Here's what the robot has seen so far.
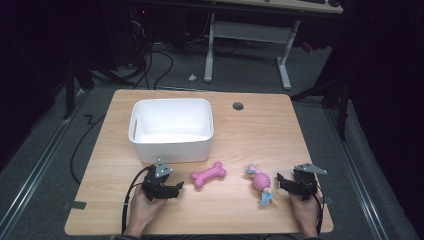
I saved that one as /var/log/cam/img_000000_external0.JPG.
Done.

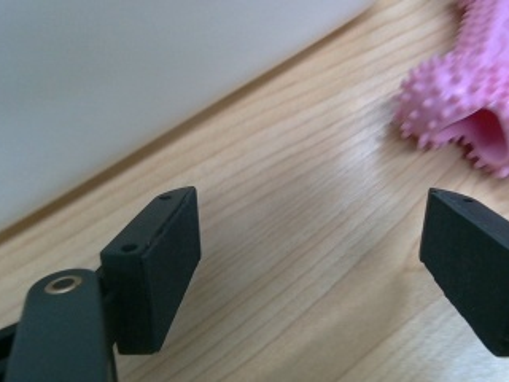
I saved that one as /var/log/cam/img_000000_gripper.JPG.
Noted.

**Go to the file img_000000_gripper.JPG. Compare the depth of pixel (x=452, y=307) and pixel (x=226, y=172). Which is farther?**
pixel (x=226, y=172)

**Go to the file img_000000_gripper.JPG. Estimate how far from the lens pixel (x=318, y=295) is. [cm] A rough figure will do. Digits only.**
11

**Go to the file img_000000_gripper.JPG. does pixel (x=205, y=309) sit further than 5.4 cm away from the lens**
yes

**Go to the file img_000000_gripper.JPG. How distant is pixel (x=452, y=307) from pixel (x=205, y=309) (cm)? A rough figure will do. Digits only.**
8

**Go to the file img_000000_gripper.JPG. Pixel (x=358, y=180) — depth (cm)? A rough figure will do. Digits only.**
13

